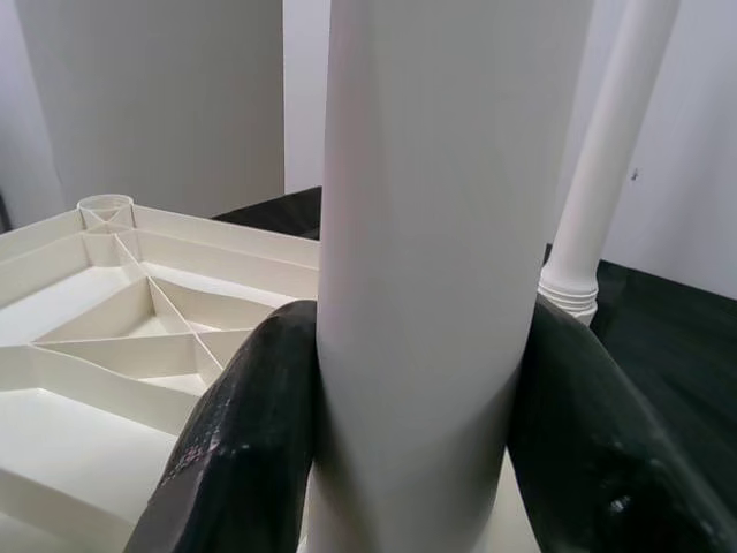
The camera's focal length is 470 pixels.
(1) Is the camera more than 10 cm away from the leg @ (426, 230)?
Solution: no
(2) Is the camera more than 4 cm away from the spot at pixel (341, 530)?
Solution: yes
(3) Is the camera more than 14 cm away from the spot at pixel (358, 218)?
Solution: no
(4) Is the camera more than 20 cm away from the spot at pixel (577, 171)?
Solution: yes
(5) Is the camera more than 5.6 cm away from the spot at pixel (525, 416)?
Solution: yes
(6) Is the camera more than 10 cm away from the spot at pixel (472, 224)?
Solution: no
